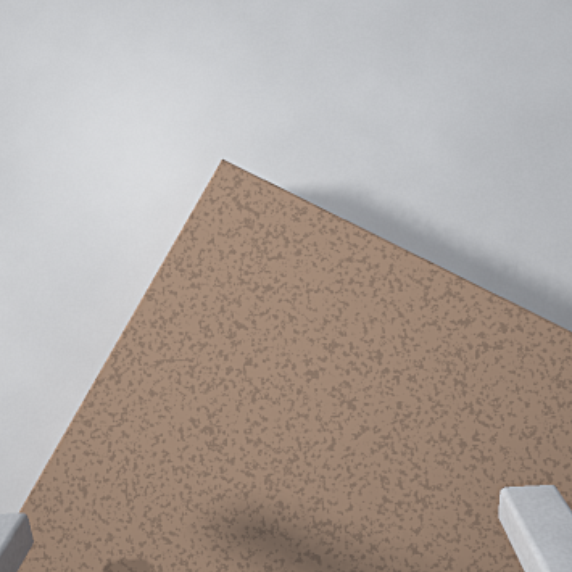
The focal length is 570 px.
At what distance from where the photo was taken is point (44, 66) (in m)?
0.223

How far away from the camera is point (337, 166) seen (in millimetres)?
200

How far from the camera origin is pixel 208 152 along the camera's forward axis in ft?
0.681

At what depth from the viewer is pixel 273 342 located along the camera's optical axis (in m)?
0.164

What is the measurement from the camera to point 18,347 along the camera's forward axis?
206 mm

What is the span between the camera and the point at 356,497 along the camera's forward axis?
0.505 ft

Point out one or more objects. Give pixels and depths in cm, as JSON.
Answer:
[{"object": "box", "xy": [363, 490], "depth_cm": 15.4}]

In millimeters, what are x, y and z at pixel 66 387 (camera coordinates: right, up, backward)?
(-75, -35, -201)

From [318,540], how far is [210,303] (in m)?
0.071

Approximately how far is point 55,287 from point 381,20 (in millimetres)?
152

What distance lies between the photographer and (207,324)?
167 mm

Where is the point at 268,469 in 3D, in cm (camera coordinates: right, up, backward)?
(-0.5, -5.0, -15.8)

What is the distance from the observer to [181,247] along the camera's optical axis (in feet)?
0.565

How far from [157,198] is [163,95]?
0.130ft
